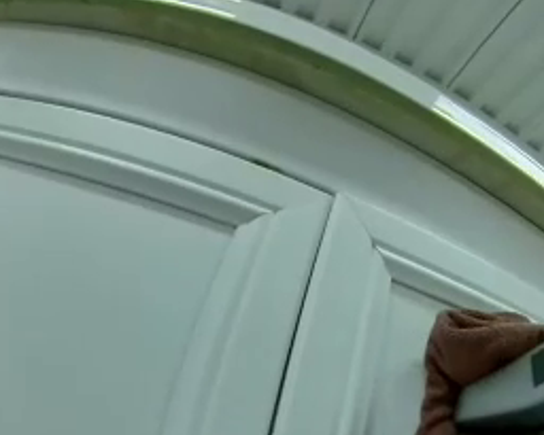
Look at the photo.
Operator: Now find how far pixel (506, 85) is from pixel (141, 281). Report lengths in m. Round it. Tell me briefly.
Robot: The distance separating pixel (141, 281) and pixel (506, 85) is roughly 2.48 m.
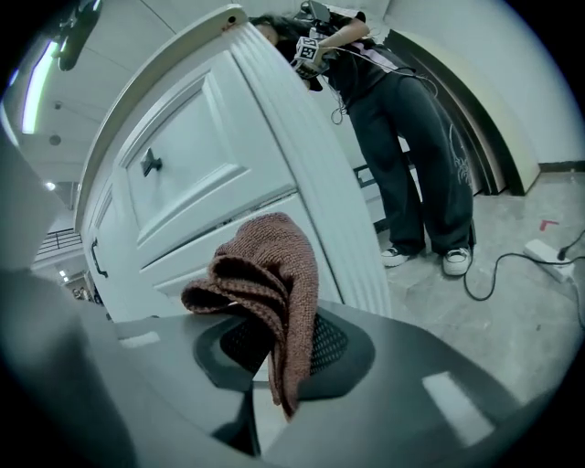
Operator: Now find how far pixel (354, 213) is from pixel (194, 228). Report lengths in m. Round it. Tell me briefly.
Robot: The distance separating pixel (194, 228) and pixel (354, 213) is roughly 0.16 m.
